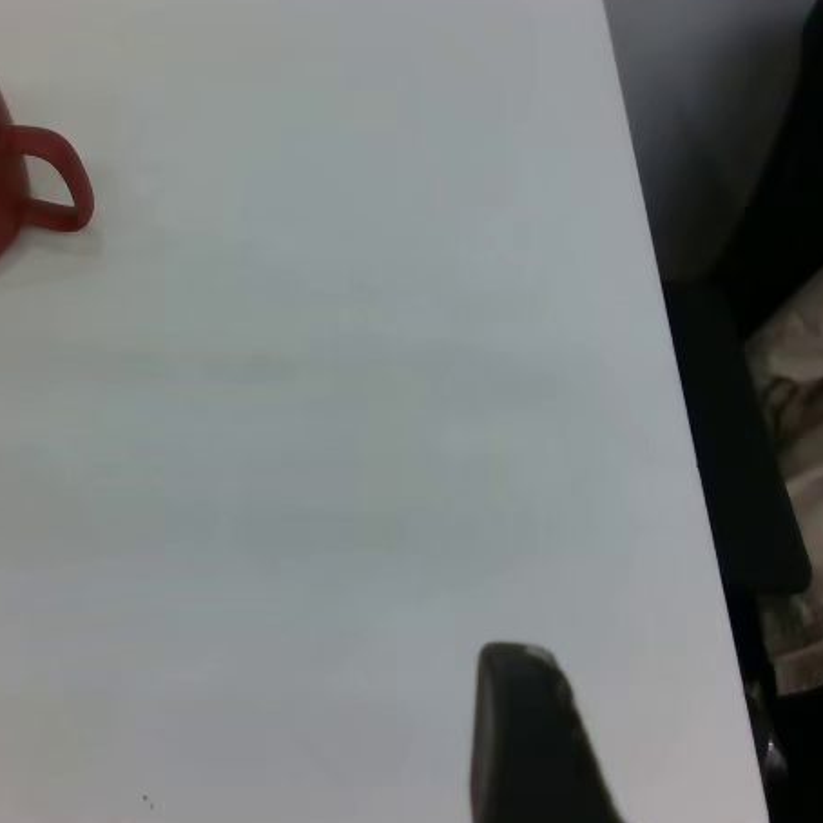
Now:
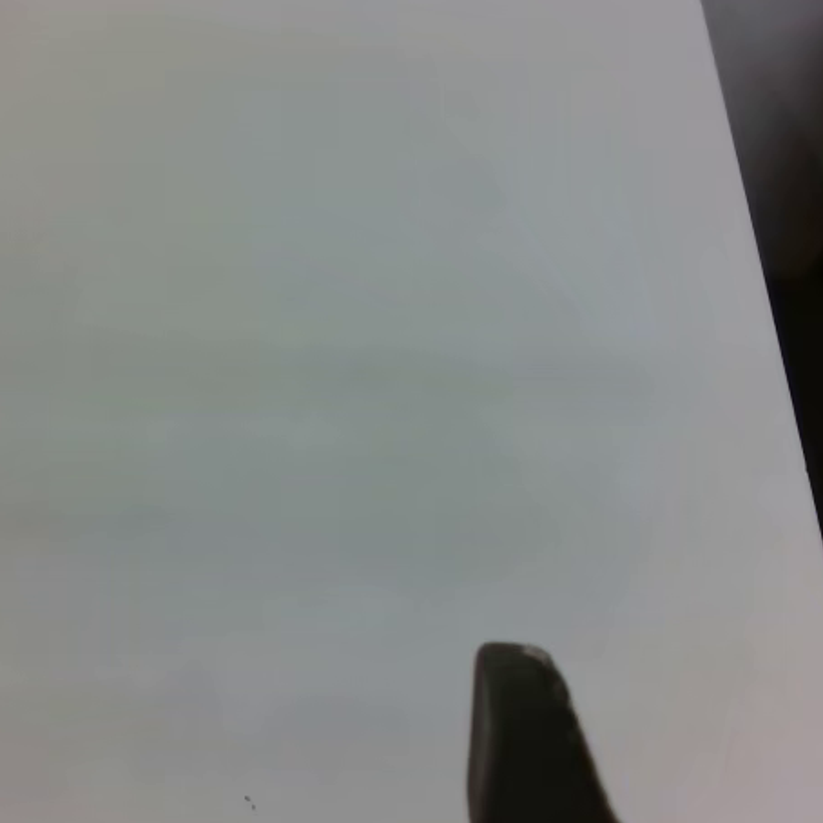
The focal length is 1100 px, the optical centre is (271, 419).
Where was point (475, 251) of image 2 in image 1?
[385, 246]
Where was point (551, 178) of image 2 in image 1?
[460, 177]
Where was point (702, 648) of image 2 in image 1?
[596, 638]
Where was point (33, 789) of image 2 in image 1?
out of view
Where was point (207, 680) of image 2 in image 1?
[112, 673]
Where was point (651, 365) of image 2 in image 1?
[553, 362]
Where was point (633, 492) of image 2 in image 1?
[533, 486]
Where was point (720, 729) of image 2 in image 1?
[612, 717]
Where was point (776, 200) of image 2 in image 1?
[674, 204]
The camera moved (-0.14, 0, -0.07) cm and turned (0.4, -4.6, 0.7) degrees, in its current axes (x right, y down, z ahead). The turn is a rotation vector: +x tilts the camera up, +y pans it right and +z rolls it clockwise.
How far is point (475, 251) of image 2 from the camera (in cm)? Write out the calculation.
In image 1: (385, 246)
Lens distortion: small
With the camera's turn undone = (385, 246) rotated by (-0.4, 4.6, -0.7) degrees = (473, 250)
Disparity in x = 473 - 475 = -2 px, too small to triangulate
Depth by eye ≈ 59.2 cm
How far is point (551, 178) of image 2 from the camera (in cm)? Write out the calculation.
In image 1: (460, 177)
Lens distortion: small
With the camera's turn undone = (460, 177) rotated by (-0.4, 4.6, -0.7) degrees = (549, 178)
Disparity in x = 549 - 551 = -2 px, too small to triangulate
Depth by eye ≈ 61.6 cm
